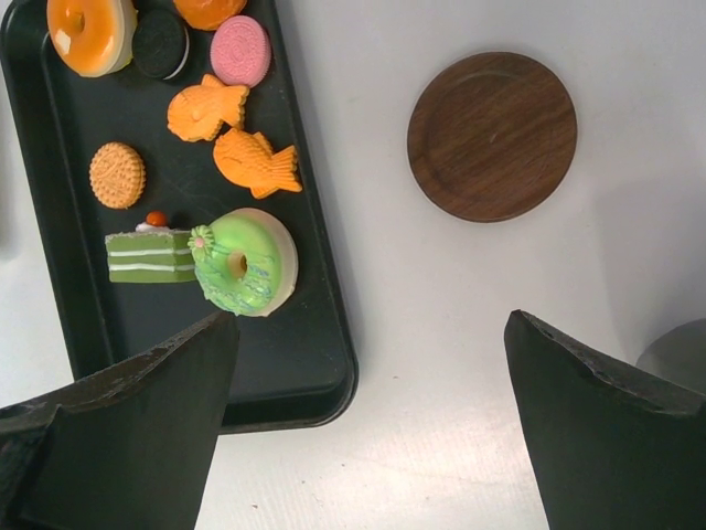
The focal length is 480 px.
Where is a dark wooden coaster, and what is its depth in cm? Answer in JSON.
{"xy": [492, 135], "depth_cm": 25.1}
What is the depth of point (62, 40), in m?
0.325
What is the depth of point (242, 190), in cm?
31.9
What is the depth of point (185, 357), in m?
0.107
